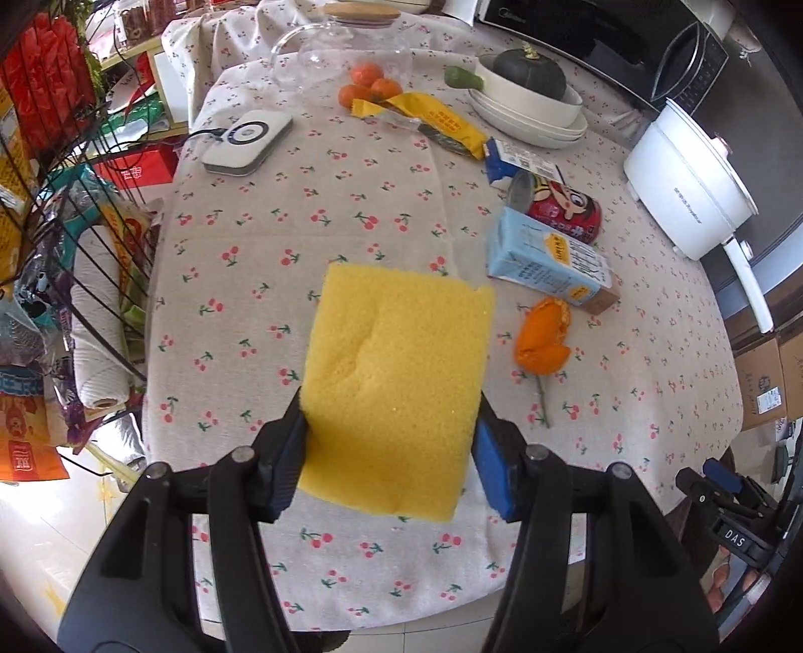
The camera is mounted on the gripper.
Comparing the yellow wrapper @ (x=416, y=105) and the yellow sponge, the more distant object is the yellow wrapper.
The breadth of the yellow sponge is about 5.9 centimetres.
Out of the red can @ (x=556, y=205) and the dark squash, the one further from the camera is the dark squash.
